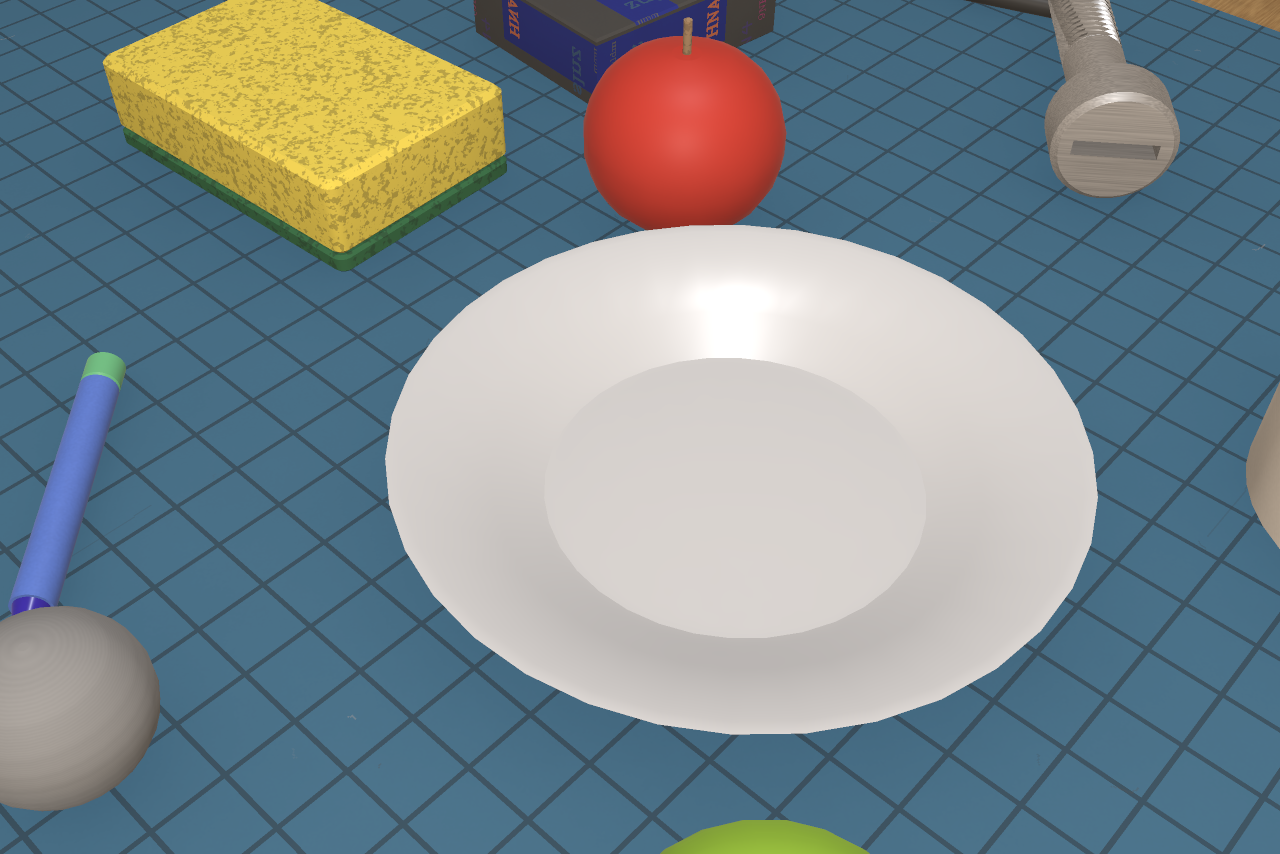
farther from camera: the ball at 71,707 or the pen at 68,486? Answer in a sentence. When the ball at 71,707 and the pen at 68,486 are compared by camera distance, the farther is the pen.
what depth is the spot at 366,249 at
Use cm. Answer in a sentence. From where the picture was taken, the spot at 366,249 is about 40.5 cm away.
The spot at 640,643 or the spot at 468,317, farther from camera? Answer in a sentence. From the camera's viewpoint, the farther of the spot at 640,643 and the spot at 468,317 is the spot at 468,317.
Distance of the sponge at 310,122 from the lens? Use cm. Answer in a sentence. Along the camera's viewing axis, the sponge at 310,122 is 40.4 cm out.
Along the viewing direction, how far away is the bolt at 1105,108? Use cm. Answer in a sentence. The depth at the bolt at 1105,108 is 40.9 cm.
